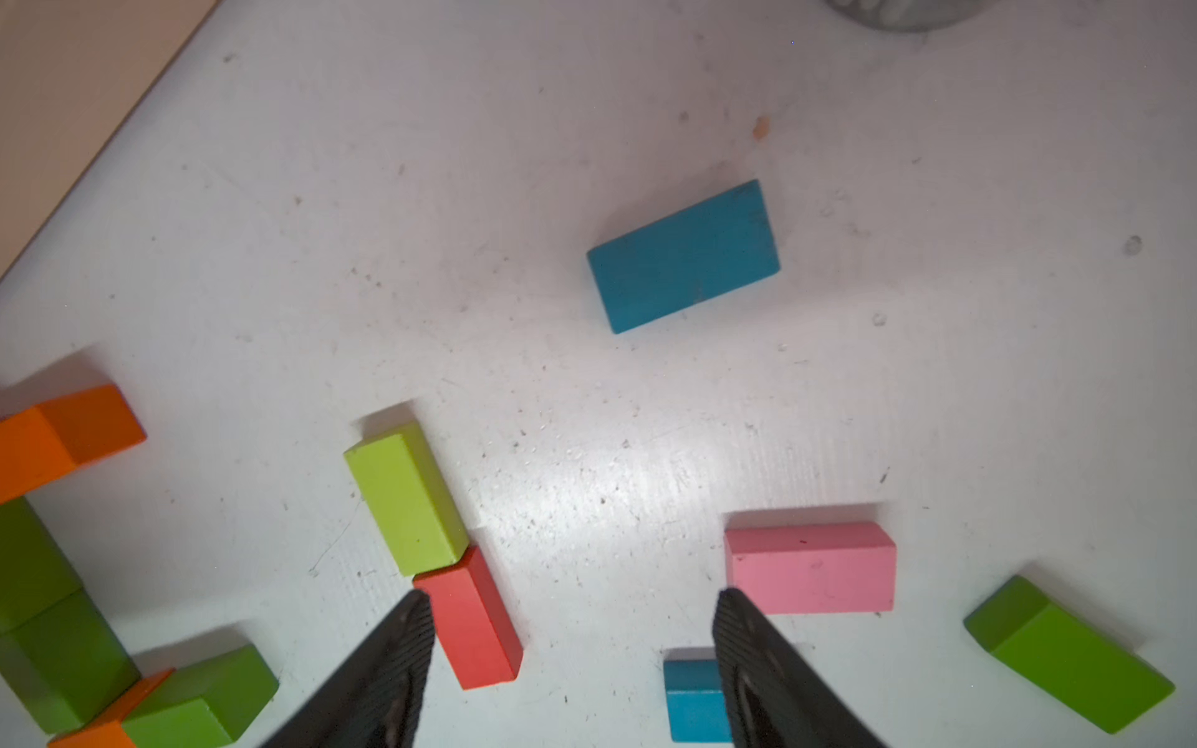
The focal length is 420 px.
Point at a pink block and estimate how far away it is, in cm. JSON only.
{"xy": [812, 567], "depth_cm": 16.5}
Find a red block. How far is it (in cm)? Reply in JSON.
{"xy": [475, 632], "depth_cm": 19.4}
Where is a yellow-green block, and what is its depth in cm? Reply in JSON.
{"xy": [393, 463], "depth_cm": 17.6}
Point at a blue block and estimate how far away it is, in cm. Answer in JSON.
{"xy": [704, 250], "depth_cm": 14.2}
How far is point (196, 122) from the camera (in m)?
0.166
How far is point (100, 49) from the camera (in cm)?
14.2
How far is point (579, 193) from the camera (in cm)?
15.6
